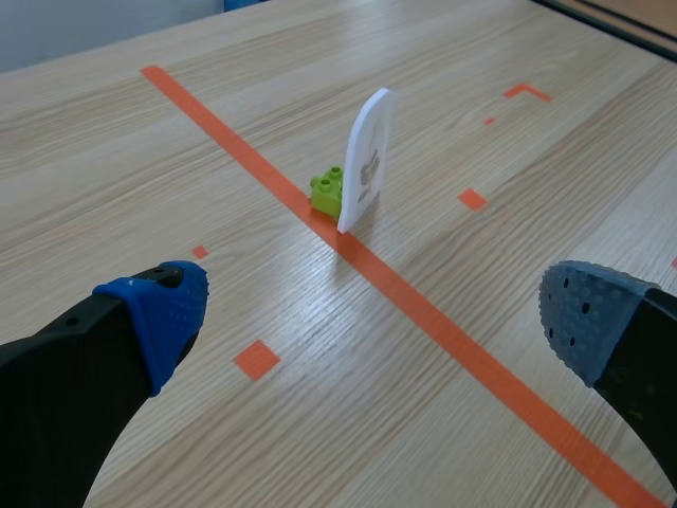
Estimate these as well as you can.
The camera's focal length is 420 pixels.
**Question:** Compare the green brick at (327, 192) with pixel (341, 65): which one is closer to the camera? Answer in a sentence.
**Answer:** When the green brick at (327, 192) and pixel (341, 65) are compared by distance to the camera, the closer is the green brick at (327, 192).

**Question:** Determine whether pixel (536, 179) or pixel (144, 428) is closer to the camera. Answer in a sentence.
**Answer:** Checking pixel (536, 179) against pixel (144, 428), the one with less depth is pixel (144, 428).

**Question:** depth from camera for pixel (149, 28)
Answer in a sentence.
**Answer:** From the lens, pixel (149, 28) is about 1.235 m away.

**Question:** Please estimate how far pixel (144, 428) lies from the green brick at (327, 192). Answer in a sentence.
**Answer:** The straight-line distance between pixel (144, 428) and the green brick at (327, 192) is 0.189 m.

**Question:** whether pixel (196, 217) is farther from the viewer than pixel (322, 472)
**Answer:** yes

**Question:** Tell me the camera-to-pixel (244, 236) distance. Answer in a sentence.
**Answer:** Pixel (244, 236) appears at a camera distance of 0.296 m.

